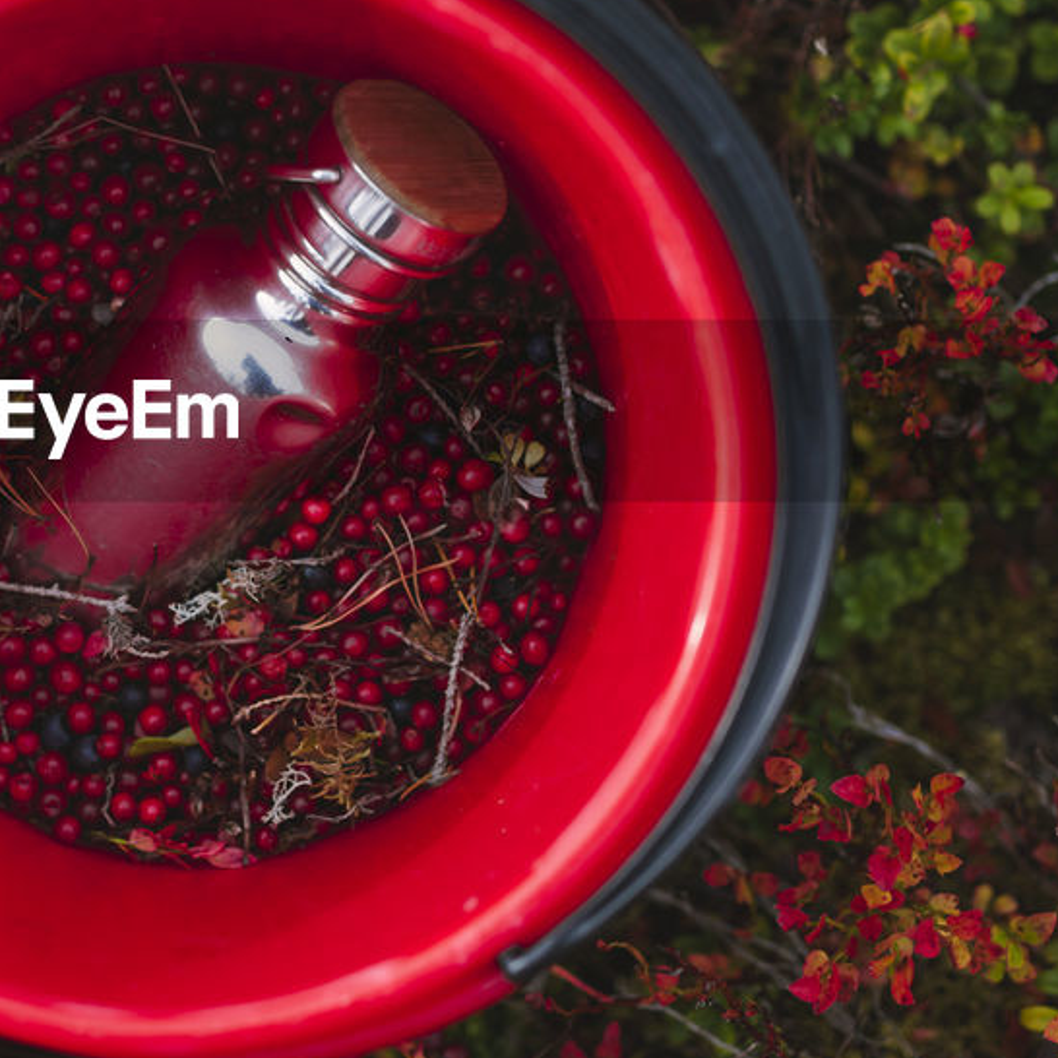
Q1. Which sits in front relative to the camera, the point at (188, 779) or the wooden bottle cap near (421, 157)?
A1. wooden bottle cap near (421, 157)

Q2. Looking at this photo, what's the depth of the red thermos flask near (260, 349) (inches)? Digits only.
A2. 18.7

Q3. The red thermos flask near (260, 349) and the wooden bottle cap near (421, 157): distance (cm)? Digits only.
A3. 6.9

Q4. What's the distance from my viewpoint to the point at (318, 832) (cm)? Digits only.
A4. 50.1

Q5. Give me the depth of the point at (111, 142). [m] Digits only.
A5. 0.519

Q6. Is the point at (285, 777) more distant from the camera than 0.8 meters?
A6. no

